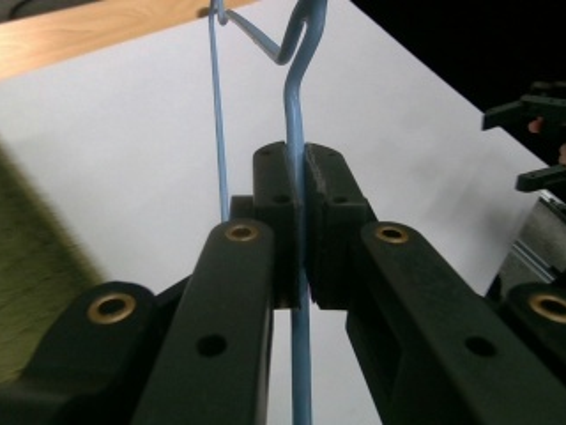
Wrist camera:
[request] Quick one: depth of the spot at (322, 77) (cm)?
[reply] I'd say 54.0 cm.
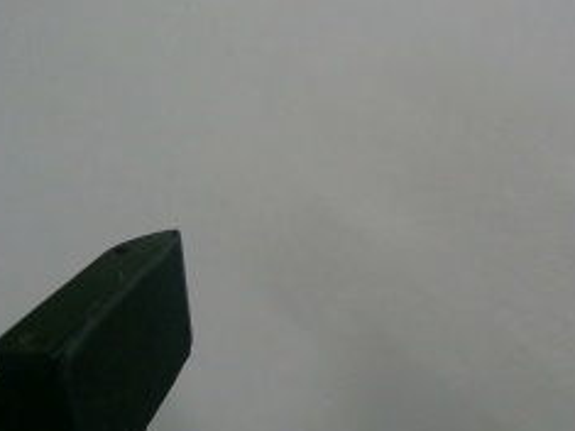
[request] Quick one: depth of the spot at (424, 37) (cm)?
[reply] I'd say 24.1 cm.
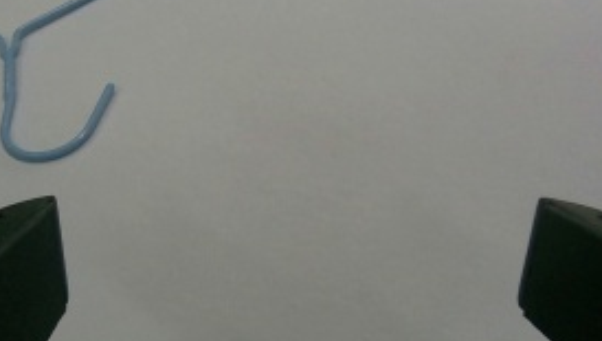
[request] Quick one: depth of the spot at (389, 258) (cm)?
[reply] I'd say 19.8 cm.
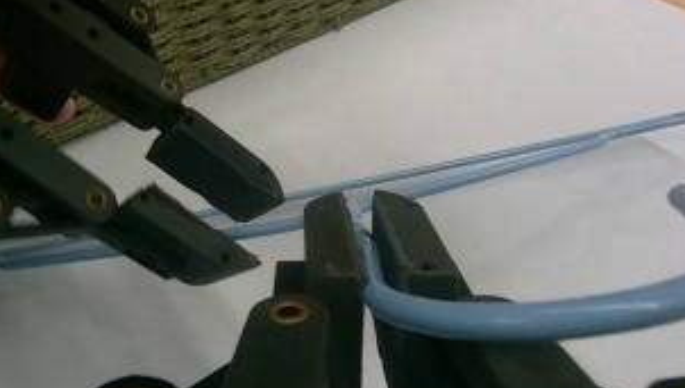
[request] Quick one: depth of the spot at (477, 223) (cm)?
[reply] I'd say 24.3 cm.
